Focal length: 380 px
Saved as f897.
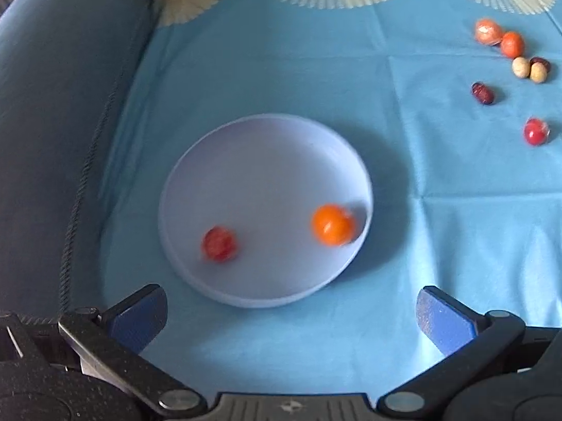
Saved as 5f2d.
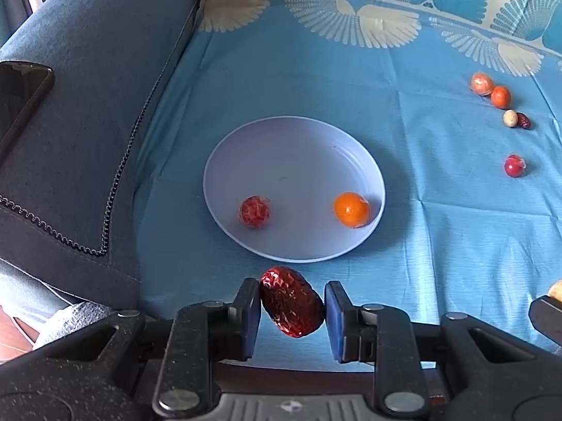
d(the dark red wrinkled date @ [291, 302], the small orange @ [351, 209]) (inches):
10.7
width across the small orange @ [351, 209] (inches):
1.5
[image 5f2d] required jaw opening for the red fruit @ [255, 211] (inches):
1.3
